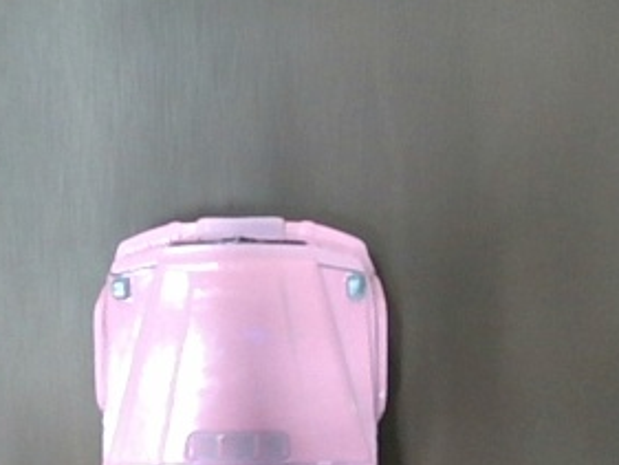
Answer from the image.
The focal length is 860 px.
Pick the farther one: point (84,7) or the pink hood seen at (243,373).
Point (84,7), I'd say.
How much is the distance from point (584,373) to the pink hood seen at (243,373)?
About 7.3 centimetres apart.
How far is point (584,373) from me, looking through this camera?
The camera is 16.7 centimetres from point (584,373).
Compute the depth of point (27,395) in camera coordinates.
The depth is 16.4 centimetres.
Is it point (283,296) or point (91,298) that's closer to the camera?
Point (283,296) sits closer.
